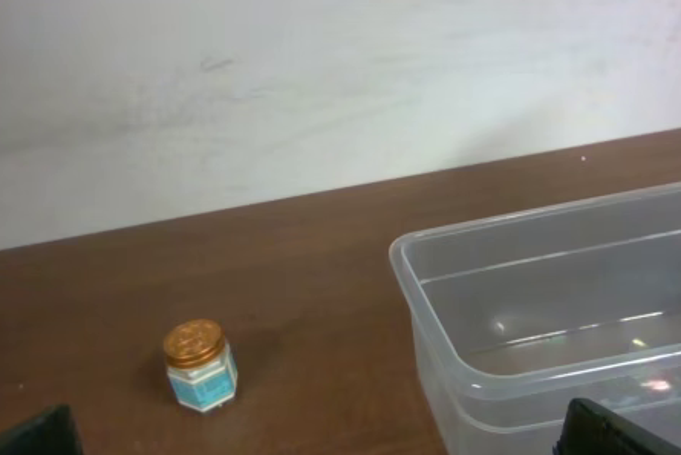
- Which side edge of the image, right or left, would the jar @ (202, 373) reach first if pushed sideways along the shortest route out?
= left
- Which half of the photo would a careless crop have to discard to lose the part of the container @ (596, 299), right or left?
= right
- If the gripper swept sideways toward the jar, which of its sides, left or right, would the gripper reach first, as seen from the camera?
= right
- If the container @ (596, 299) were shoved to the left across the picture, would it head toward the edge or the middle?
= the middle
